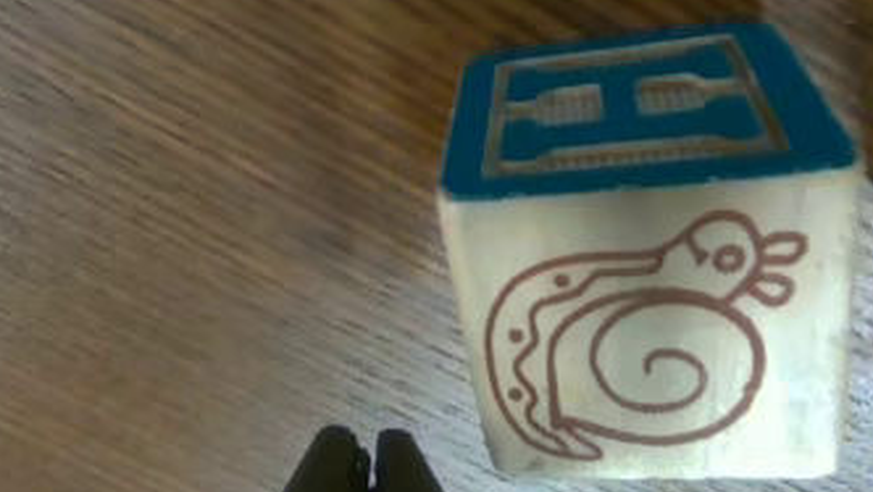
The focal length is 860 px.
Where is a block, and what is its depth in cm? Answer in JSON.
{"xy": [650, 174], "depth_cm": 6.0}
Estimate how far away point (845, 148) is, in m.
0.058
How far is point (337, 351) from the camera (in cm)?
11.4
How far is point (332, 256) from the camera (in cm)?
10.6
